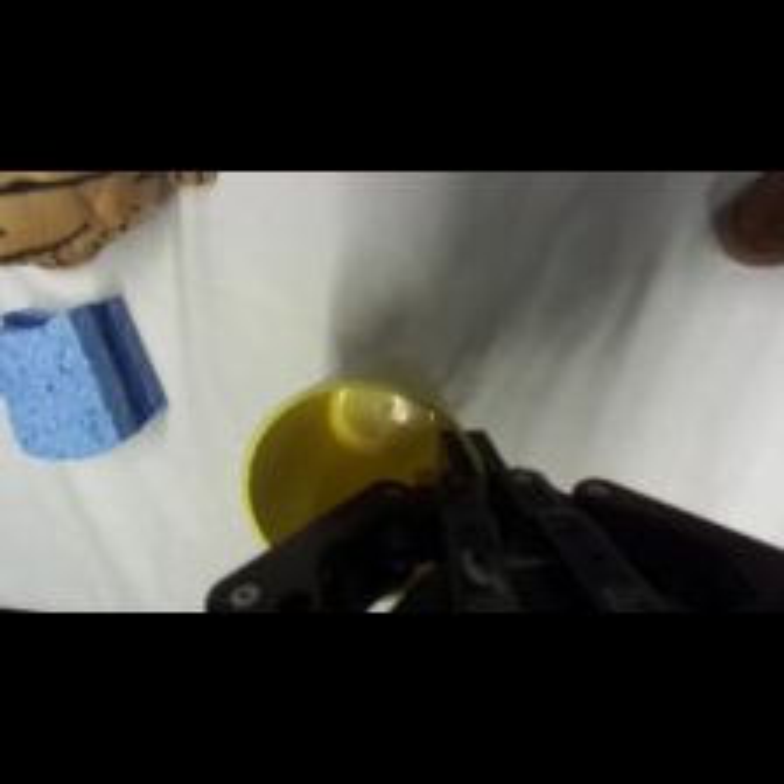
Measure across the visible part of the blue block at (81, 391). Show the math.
Actual size ~ 7.2 cm
Opposite edges: (55, 312), (101, 451)
Apparent size = sqrt((101 - 55)**2 + (451 - 312)**2) = 146 px
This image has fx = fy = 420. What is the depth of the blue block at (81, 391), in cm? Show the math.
Depth = focal length * actual size / apparent size = 420 * 7.2 / 146 = 20.7 cm
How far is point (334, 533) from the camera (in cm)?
9.8
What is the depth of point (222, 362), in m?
0.242
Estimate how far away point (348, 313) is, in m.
0.226
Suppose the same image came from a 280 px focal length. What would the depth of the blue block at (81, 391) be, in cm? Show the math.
Depth = focal length * actual size / apparent size = 280 * 7.2 / 146 = 13.8 cm
